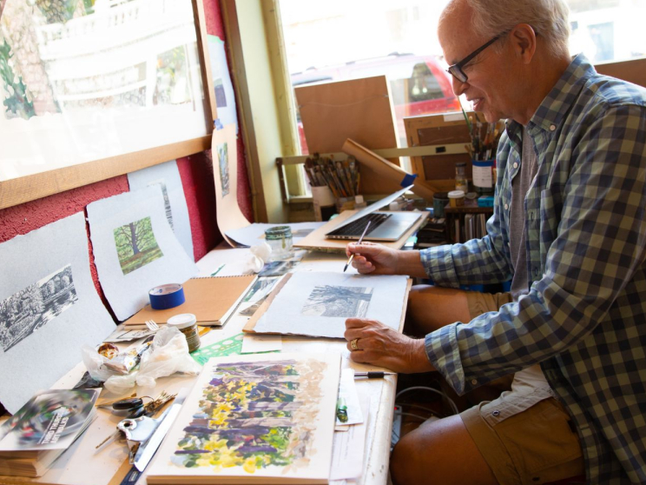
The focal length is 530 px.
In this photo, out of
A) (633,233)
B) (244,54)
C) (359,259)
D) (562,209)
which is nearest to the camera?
(633,233)

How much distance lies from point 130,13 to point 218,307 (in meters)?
0.80

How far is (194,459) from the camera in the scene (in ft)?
2.36

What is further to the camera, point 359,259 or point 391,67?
point 391,67

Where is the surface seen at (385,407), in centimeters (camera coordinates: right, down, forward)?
(10, 26, 86)

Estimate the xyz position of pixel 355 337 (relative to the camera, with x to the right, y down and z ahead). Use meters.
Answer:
(0.06, 0.18, 1.01)

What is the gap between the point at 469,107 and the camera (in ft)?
7.40

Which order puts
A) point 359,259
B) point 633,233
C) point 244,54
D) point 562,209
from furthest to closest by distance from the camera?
point 244,54 > point 359,259 > point 562,209 > point 633,233

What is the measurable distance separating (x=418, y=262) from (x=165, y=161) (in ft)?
2.54

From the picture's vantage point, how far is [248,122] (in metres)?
2.16

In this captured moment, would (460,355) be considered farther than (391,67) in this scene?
No

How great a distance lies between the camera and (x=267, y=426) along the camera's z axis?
2.54 feet

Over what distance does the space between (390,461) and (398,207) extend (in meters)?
1.15

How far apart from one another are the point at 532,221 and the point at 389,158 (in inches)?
46.0

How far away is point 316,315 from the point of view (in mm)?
1155

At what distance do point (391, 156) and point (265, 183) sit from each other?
1.75 ft

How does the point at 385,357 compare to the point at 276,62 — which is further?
the point at 276,62

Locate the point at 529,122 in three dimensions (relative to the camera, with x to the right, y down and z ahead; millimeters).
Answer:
(420, -245, 1101)

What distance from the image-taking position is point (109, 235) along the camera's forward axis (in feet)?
4.25

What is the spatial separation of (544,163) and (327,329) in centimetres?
54

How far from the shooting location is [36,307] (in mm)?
1033

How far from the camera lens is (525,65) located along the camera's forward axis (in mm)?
1065

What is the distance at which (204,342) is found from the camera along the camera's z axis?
112 cm
